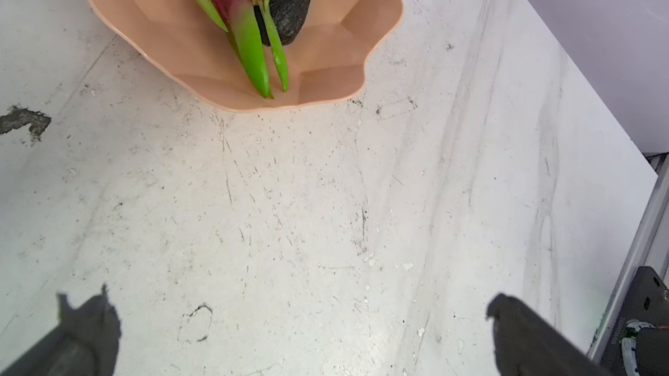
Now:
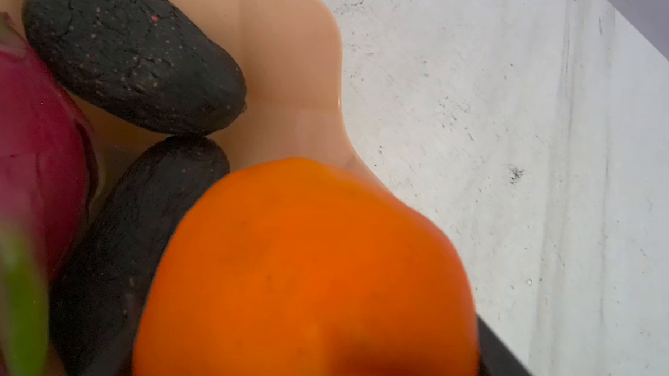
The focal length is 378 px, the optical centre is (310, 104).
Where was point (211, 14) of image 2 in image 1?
out of view
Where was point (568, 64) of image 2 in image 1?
[486, 6]
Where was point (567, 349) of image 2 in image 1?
[465, 128]
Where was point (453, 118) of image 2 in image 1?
[420, 11]
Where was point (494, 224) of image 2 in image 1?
[435, 64]
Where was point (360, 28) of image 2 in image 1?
out of view
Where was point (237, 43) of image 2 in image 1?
out of view
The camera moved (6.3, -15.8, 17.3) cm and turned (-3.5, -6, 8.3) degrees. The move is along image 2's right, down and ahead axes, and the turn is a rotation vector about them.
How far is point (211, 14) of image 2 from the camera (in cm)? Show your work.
Match in image 1: out of view, so can't triangulate
Depth by eye ≈ 17.8 cm
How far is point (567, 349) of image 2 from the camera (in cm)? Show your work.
Match in image 1: (465, 128)
Lens distortion: small, but non-square pixels can throw off triangulation
Depth by eye ≈ 21.4 cm
